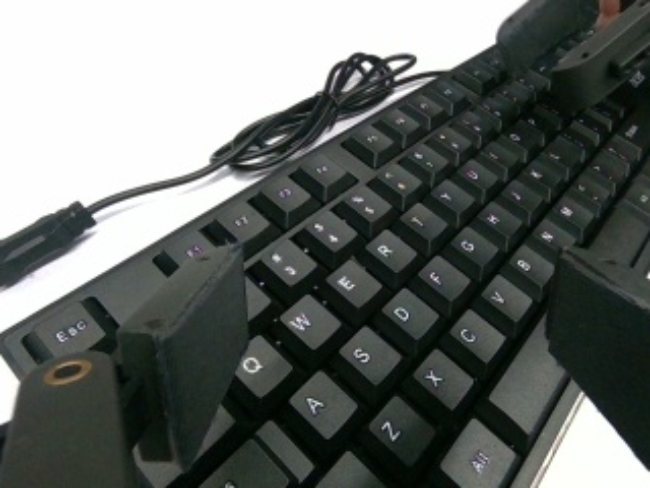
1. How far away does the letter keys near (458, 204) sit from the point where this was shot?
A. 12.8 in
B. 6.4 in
B.
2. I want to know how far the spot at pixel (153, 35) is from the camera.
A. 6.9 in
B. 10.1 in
B.
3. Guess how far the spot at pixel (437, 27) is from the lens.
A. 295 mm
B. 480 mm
A.
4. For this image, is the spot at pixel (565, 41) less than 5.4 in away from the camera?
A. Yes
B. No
B.
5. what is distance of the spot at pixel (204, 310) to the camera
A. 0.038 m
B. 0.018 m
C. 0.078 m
C.
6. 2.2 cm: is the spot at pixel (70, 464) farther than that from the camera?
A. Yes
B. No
A.
